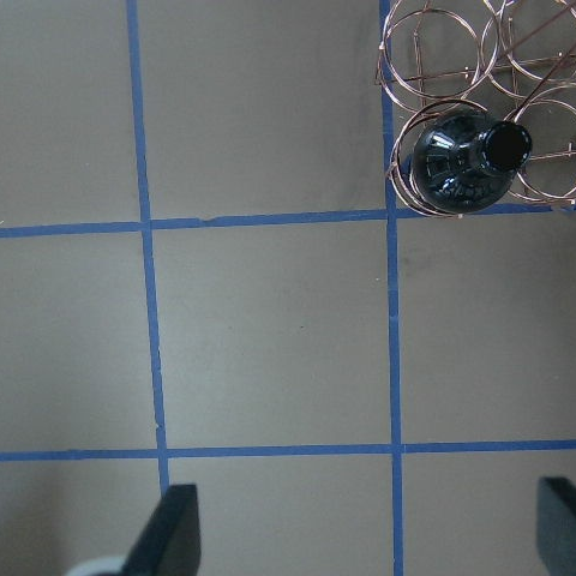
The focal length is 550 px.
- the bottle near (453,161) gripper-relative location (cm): 7.3 right, then 12.2 up, then 21.6 forward
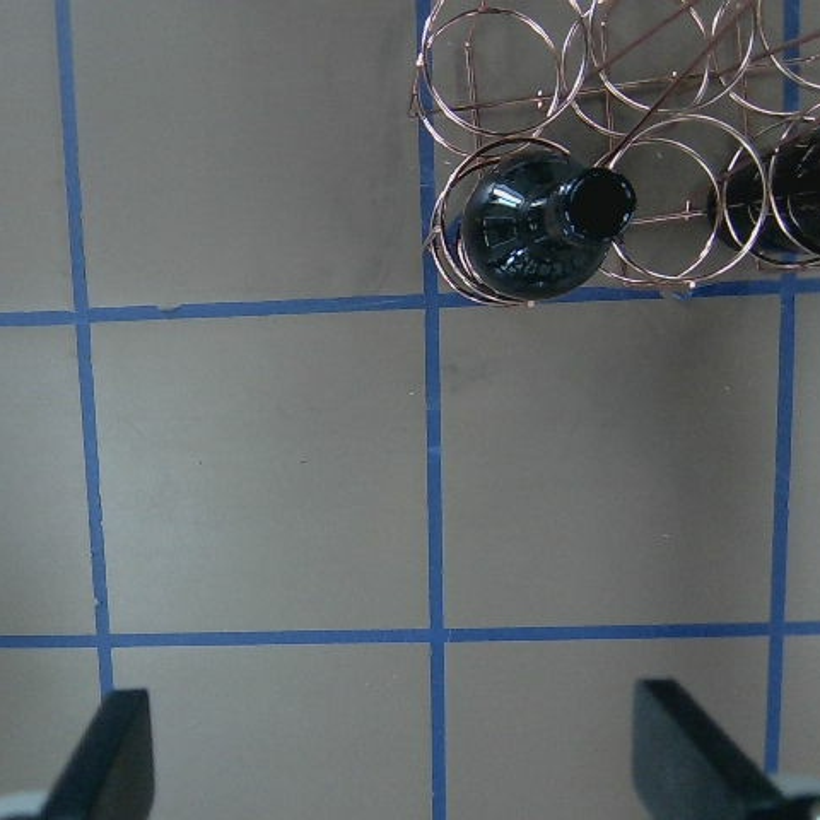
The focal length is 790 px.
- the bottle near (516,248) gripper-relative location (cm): 7.6 right, then 11.5 up, then 22.4 forward
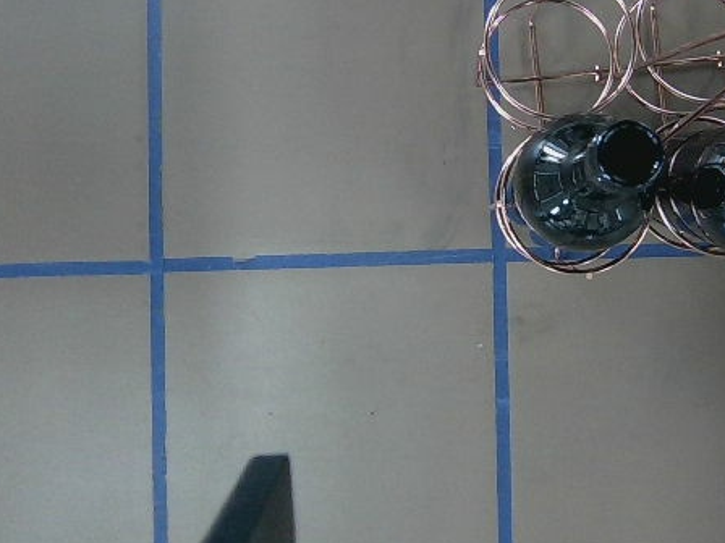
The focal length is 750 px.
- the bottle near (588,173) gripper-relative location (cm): 3.8 right, then 5.3 up, then 13.9 forward
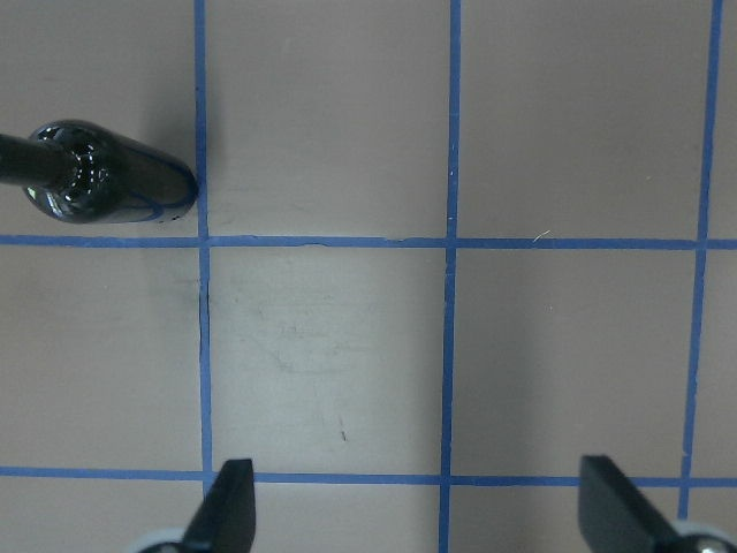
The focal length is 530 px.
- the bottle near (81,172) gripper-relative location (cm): 20.2 left, then 10.6 up, then 19.8 forward
